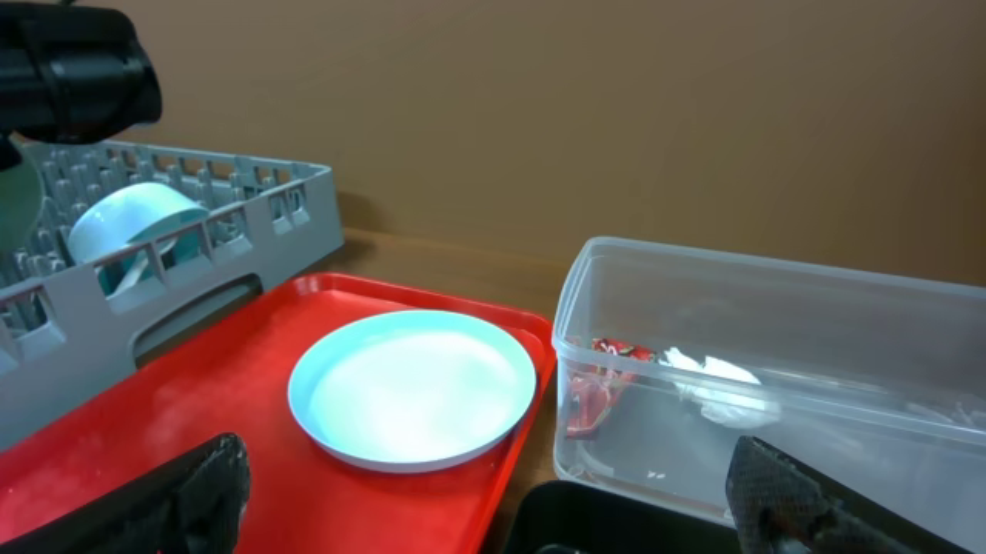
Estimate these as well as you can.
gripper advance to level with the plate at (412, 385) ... 9.9 inches
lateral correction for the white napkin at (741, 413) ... right
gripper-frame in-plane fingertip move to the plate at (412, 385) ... left: 2.4 inches, then down: 6.8 inches
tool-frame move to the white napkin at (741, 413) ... right: 5.1 inches, then down: 3.9 inches, then forward: 5.2 inches
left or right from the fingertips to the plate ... left
